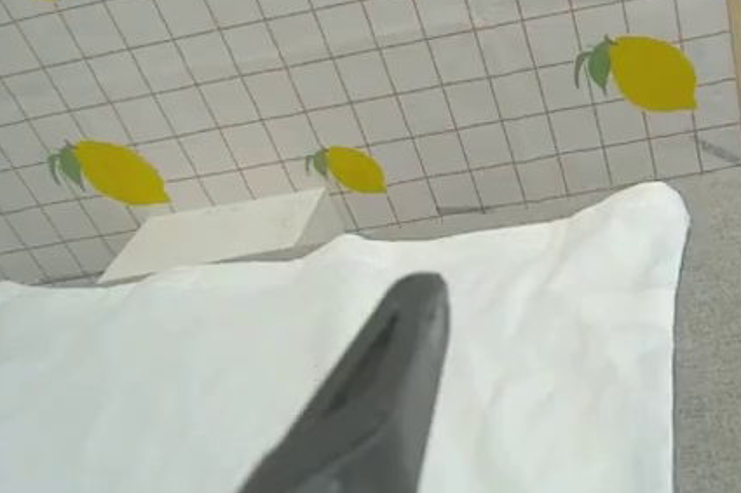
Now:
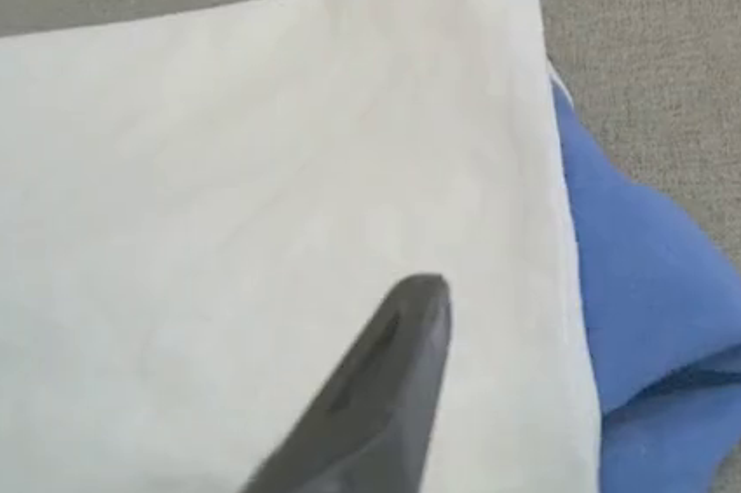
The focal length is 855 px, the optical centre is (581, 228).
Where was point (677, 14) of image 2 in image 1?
out of view
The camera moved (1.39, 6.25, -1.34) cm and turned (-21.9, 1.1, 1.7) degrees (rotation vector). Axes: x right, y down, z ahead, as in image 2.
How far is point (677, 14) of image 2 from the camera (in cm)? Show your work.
In image 1: out of view, so can't triangulate
Depth ≈ 22.6 cm
